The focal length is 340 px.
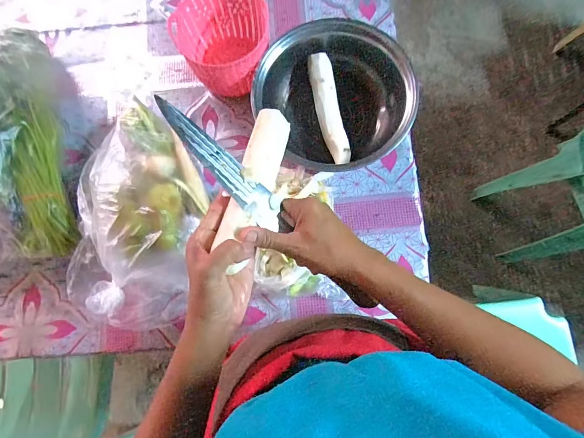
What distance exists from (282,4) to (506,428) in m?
0.804

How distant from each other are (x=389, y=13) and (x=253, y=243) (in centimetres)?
64.5

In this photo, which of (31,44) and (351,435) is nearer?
(351,435)

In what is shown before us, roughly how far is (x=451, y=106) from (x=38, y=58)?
4.628ft

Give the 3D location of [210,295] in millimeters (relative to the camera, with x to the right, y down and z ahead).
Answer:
(-71, 67, 299)

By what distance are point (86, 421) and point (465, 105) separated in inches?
65.39

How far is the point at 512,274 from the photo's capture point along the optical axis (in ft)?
4.002

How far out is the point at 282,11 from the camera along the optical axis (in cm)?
72.7

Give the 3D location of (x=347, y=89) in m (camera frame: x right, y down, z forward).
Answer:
(0.109, -0.253, 0.662)

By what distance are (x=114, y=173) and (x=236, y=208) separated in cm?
32.8

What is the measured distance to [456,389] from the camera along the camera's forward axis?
0.688 feet

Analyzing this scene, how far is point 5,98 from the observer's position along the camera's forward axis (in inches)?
22.89

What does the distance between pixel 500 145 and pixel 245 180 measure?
4.364ft

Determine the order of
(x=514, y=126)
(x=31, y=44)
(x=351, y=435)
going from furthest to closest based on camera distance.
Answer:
(x=514, y=126) > (x=31, y=44) > (x=351, y=435)

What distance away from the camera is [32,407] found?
836 mm

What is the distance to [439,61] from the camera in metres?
1.425

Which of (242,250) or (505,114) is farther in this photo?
(505,114)

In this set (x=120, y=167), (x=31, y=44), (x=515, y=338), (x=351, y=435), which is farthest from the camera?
(x=31, y=44)

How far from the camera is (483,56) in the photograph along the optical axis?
4.610ft

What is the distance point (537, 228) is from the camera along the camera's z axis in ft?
3.952

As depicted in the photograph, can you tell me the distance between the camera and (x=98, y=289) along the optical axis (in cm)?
55.8

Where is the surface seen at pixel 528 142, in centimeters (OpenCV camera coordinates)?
(90.8, -29.3, 130.3)
